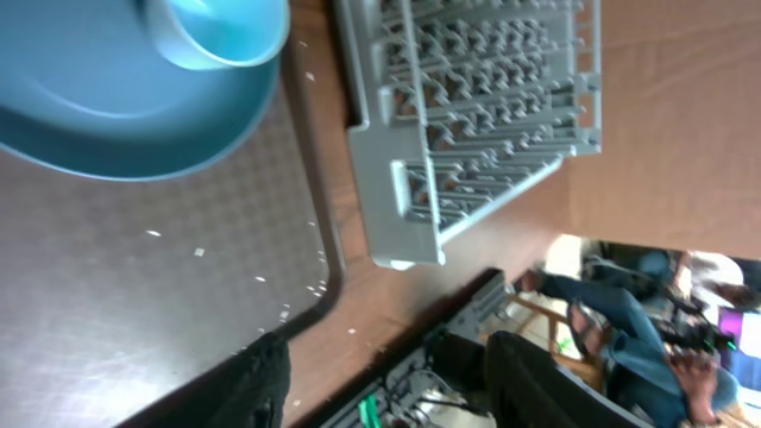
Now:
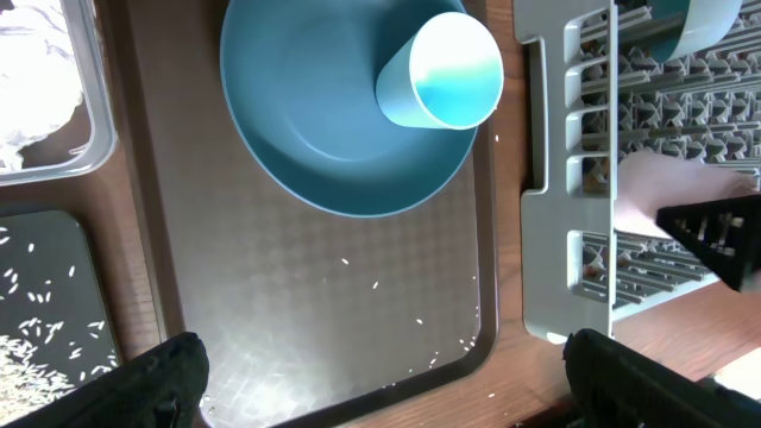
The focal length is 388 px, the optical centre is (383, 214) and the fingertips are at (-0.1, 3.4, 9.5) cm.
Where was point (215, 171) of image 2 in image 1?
out of view
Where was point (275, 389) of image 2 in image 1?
[95, 394]
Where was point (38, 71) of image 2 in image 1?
out of view
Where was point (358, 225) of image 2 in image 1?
[161, 190]
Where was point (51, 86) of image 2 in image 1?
out of view
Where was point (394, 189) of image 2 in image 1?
[192, 142]
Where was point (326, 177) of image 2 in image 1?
[100, 139]
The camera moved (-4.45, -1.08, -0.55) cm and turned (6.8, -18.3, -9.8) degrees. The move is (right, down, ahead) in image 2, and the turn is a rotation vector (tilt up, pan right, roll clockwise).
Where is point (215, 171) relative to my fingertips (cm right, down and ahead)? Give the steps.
Match in image 1: out of view, so can't triangulate
Depth by eye ≈ 28.6 cm
Right of the camera = (x - centre x) * depth / focal length = (215 - 383) * 28.6 / 388 = -12.4 cm
Down from the camera = (y - centre y) * depth / focal length = (171 - 214) * 28.6 / 388 = -3.2 cm
Offset = (right, down, depth) - fingertips = (-12.4, -3.2, 28.6) - (-0.1, 3.4, 9.5) = (-12.3, -6.6, 19.1) cm
Would closing now pinch that exact spot? no
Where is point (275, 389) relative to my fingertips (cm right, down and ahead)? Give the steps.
Match in image 1: (95, 394)
Lens distortion: small
Without the rotation = (95, 394) rotated by (-6.8, 18.3, 9.8) degrees = (220, 380)
Parallax in x = 220 - 275 = -55 px
Pixels from centre = 220 - 383 = -163 px
Depth = (focal length * move right - pixels from centre * move ahead) / parallax = (388 * (-4.45) - (-163) * (-0.55)) / (-55) = (-1726.6 - 89.65) / (-55) = -1816.25 / (-55) = 33.0 cm
Right of the camera = (x - centre x) * depth / focal length = (275 - 383) * 33.0 / 388 = -9.2 cm
Down from the camera = (y - centre y) * depth / focal length = (389 - 214) * 33.0 / 388 = 14.9 cm
Offset = (right, down, depth) - fingertips = (-9.2, 14.9, 33.0) - (-0.1, 3.4, 9.5) = (-9.1, 11.5, 23.5) cm
Would closing now pinch that exact spot? no
